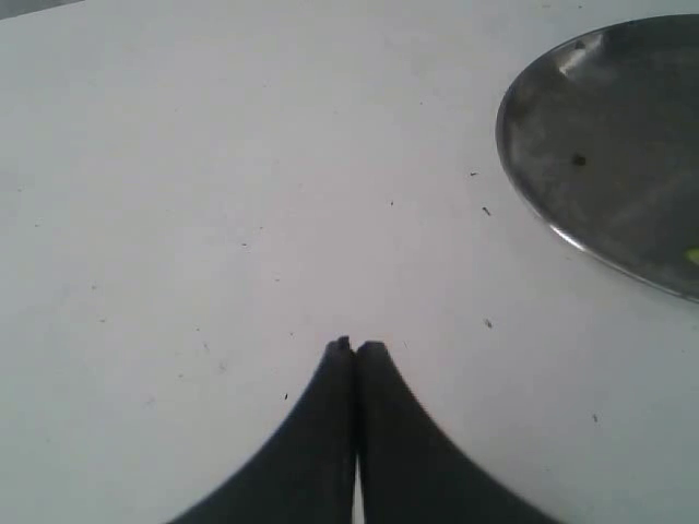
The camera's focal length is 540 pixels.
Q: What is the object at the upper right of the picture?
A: It is a dark grey, round metal dish or pan, partly cut off by the edge of the picture.
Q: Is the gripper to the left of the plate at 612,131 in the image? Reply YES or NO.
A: YES
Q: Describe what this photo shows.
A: A dark, pointed gripper reaches in from the bottom over a pale surface scattered with small dark specks, with part of a round grey metal dish at the upper right holding a bit of something yellow-green.
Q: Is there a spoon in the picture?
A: No, there is no spoon in view.
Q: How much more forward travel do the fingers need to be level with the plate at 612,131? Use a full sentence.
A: In the gripper's forward direction, the gap from the tips to the plate at 612,131 measures 8.8 inches.
